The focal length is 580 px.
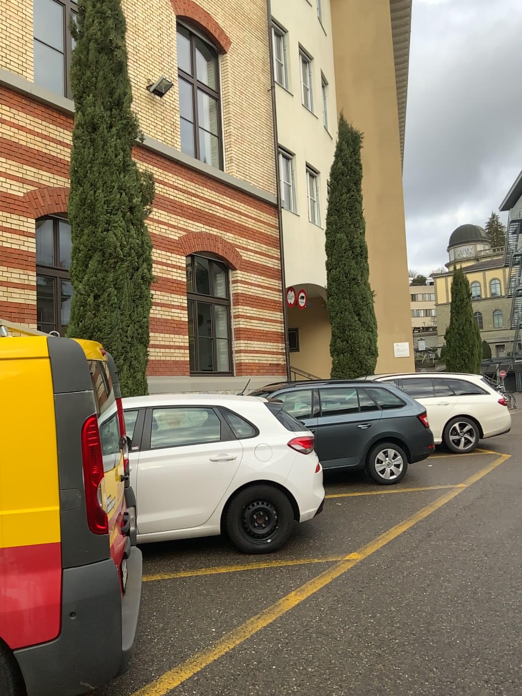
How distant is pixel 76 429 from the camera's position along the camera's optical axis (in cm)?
263

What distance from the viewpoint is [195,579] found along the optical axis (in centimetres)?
464

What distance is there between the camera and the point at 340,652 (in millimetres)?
3316

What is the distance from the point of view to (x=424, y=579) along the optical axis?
432 cm

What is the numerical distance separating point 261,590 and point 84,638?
2009 millimetres

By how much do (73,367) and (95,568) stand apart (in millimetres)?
911

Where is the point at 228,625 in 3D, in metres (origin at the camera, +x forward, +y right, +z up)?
(3.69, -0.20, -1.81)

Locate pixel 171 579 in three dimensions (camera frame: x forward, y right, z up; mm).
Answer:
(4680, -716, -1930)

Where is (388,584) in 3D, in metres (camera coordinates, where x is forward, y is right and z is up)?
(4.26, 0.95, -1.80)

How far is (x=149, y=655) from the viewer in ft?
10.8

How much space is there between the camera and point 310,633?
356 centimetres

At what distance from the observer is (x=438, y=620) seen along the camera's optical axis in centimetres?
368

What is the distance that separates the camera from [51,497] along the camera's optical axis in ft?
8.40

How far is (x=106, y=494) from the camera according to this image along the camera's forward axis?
2.78m
